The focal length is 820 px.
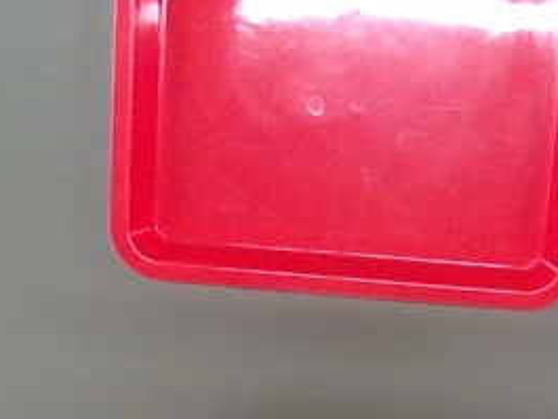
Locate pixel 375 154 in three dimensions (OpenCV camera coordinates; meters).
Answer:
(0.071, -0.039, 0.589)

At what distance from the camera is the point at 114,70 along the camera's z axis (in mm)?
587

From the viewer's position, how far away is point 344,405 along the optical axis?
0.612 m

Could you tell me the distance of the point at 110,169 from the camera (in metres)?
0.622

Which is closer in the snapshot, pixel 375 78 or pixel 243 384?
pixel 375 78

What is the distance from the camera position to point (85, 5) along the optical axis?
0.611 m

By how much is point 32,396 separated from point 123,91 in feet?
0.812

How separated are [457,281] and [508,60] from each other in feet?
0.528

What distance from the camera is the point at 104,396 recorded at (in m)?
0.641

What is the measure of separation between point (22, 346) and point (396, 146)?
1.055ft

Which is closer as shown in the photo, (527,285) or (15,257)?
(527,285)

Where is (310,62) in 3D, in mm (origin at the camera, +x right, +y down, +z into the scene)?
(24, -104, 589)

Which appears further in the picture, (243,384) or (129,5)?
(243,384)

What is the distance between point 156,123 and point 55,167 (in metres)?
0.083

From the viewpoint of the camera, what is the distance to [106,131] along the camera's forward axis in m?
0.619

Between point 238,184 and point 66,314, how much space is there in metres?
0.166

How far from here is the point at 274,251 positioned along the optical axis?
0.607 m

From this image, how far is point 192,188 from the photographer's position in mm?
614

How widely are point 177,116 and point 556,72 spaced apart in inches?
10.74

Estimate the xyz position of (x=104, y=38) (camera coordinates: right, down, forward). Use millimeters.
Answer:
(-121, -120, 612)

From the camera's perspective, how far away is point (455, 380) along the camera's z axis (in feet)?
1.958
